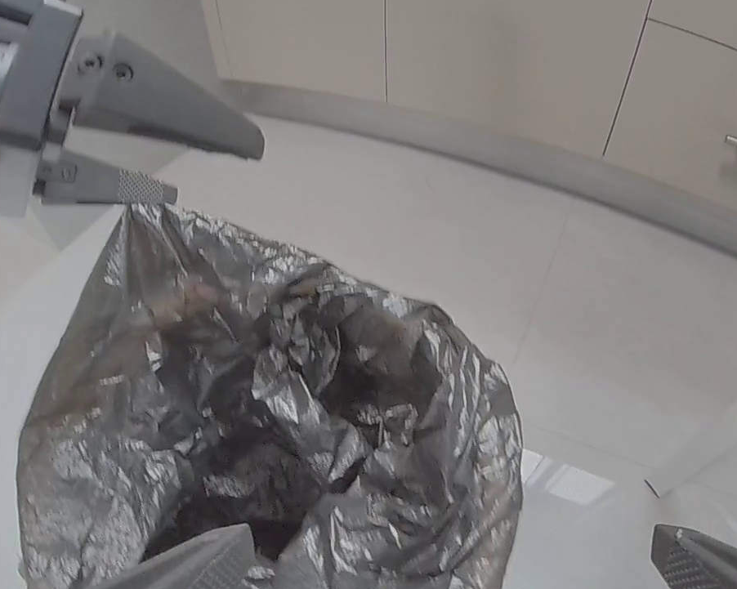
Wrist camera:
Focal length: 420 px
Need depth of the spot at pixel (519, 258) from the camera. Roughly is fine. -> 60 centimetres
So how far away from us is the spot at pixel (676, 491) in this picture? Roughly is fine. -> 35 centimetres
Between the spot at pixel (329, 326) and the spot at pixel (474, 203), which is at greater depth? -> the spot at pixel (474, 203)
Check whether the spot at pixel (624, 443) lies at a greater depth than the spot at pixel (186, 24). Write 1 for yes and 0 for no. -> 0
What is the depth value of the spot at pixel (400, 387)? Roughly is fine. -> 23 centimetres
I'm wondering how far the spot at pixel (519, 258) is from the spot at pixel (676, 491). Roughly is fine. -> 38 centimetres
